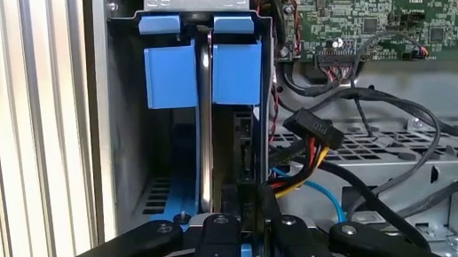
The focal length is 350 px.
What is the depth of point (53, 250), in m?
0.332
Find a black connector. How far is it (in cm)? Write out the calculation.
Pixel: (303, 123)
Edge pixels: (290, 116), (341, 144)
Apparent size = sqrt((341 - 290)**2 + (144 - 116)**2) = 58 px
True size ~ 2.5 cm
Depth = focal length * true size / apparent size = 350 * 2.5 / 58 = 15.1 cm
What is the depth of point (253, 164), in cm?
16.3
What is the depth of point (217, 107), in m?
0.159
